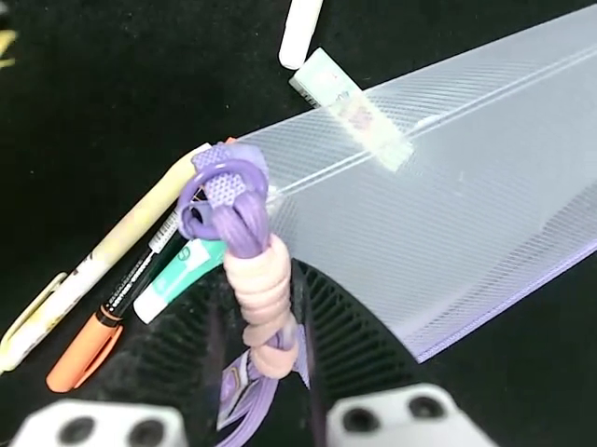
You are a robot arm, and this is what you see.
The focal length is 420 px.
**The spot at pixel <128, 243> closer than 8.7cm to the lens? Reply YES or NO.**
NO.

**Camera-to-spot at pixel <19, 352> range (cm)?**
Around 18.9cm.

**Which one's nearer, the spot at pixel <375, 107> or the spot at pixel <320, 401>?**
The spot at pixel <320, 401>.

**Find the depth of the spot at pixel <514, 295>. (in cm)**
Around 22.4cm.

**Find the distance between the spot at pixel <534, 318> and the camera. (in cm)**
Around 22.8cm.

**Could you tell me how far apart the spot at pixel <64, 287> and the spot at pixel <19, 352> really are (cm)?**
Around 3.7cm.

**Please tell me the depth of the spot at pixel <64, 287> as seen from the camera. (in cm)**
Around 18.7cm.

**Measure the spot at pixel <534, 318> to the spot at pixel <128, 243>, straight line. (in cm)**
Around 21.1cm.

